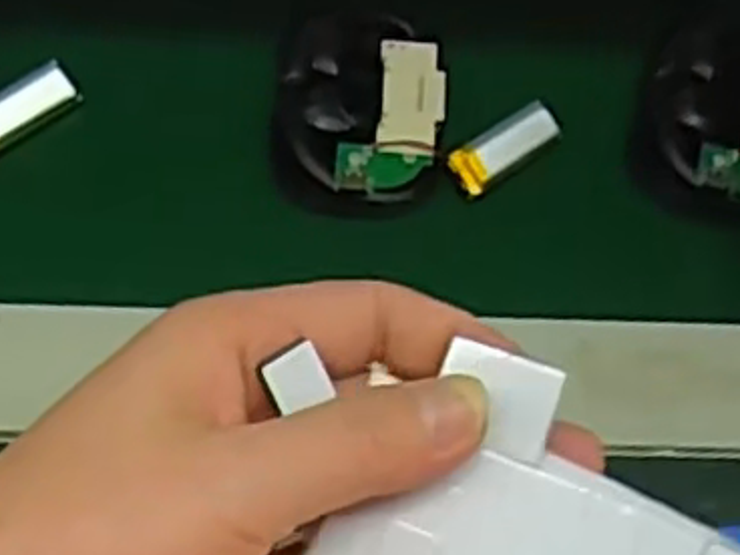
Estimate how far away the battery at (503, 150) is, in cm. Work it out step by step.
Opposite edges: (457, 178), (555, 118)
Physical size ≈ 3.8 cm
Apparent size = √((555 - 457)² + (178 - 118)²) = 115 px
Focal length ≈ 1250 px
Depth = focal length × physical size / apparent size = 1250 × 3.8 / 115 = 41.3 cm
